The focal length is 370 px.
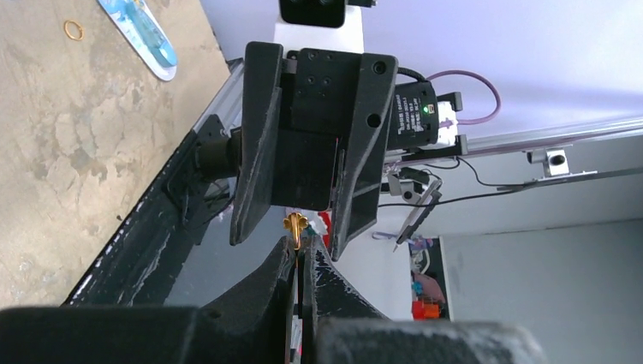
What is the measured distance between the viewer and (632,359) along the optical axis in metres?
2.278

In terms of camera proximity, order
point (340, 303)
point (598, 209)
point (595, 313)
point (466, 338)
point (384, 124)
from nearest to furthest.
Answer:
point (466, 338), point (340, 303), point (384, 124), point (595, 313), point (598, 209)

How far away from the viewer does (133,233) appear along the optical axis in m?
0.445

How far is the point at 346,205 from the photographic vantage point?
0.559 feet

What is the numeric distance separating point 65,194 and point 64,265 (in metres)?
0.071

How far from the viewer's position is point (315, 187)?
9.28 inches

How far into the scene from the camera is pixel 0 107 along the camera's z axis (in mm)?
321

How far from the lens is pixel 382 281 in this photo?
8.479 ft

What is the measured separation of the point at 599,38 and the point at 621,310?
2.638 m

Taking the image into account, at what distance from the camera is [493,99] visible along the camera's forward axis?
2.508 ft

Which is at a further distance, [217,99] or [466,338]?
[217,99]

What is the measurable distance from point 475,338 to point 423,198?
0.808 meters

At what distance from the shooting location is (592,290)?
2.609m

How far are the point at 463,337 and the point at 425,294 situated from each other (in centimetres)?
314.4

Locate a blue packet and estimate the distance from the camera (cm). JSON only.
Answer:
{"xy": [136, 22], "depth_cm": 48.7}

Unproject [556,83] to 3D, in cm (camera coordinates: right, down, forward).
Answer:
(47.0, -19.7, 72.6)

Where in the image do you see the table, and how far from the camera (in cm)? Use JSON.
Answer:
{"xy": [58, 143], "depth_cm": 36.9}

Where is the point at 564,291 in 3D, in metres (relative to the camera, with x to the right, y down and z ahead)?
(1.777, 0.800, 2.655)

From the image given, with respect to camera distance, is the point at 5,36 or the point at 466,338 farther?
the point at 5,36

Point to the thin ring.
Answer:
[73, 29]
